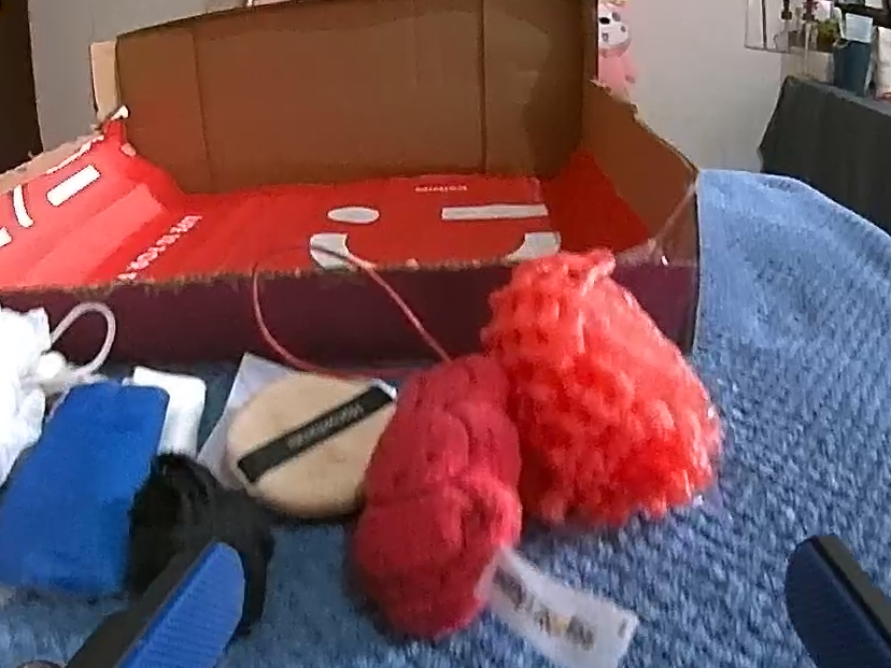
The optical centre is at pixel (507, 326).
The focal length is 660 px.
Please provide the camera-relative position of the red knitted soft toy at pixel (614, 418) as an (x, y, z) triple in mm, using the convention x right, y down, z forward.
(23, 15, 146)
